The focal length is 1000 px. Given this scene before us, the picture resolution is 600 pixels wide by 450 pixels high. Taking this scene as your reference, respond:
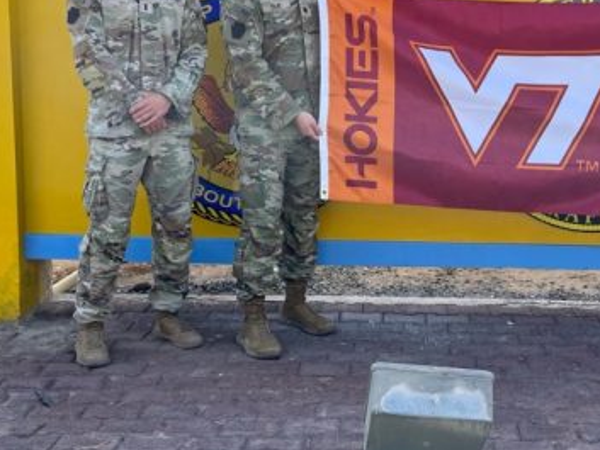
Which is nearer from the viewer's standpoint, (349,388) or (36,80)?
(349,388)

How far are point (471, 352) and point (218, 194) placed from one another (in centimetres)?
150

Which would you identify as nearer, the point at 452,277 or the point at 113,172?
the point at 113,172

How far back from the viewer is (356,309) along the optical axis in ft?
17.5

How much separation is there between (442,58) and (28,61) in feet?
6.73

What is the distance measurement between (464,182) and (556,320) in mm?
979

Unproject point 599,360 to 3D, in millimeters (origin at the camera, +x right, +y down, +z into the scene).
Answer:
(1378, 631, 4510)

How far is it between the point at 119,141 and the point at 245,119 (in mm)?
560

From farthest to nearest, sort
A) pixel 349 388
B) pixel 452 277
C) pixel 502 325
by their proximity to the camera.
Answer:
1. pixel 452 277
2. pixel 502 325
3. pixel 349 388

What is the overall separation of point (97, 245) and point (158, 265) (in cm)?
35

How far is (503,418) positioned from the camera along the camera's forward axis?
3891 mm

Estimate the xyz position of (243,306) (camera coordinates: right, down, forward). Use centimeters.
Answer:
(-25, 38, 474)

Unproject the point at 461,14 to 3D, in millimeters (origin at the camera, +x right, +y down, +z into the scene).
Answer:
(764, -1000, 4659)

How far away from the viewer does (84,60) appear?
4498mm

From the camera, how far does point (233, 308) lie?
17.8 feet

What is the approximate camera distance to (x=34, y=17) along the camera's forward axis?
5.08 m

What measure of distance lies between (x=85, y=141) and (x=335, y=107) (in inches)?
51.5

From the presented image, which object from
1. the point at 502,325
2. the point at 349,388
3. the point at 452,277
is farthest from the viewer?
the point at 452,277

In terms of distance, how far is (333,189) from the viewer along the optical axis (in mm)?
4751

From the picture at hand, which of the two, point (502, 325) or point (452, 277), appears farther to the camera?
point (452, 277)

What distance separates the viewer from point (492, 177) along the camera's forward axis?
4703 millimetres

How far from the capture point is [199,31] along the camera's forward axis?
14.9 feet

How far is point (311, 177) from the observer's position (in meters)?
4.79
